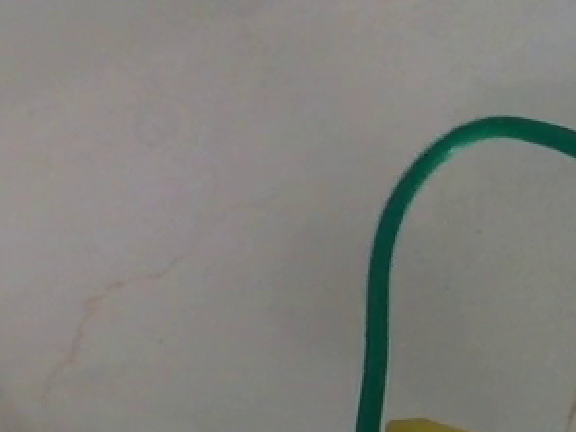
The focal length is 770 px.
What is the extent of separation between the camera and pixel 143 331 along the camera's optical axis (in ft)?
0.58

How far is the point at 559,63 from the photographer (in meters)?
0.15

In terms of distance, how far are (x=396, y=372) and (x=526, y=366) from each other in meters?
0.02

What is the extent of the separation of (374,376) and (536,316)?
32 millimetres

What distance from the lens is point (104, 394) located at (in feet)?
0.59

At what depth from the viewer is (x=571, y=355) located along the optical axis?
153mm

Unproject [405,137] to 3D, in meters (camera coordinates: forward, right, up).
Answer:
(0.157, 0.023, 0.016)

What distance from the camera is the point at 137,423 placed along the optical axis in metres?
0.18

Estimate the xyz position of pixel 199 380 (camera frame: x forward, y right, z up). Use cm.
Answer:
(17.3, -2.0, -3.7)

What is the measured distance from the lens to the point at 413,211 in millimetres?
158

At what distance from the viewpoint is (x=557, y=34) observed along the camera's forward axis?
0.15 m

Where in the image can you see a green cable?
(374,281)

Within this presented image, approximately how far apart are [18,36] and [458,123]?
0.338ft

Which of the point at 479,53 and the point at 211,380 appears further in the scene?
the point at 211,380

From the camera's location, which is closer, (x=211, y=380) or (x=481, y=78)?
(x=481, y=78)

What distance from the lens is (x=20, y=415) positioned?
18.7 cm

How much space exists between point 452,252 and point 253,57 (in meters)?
0.06
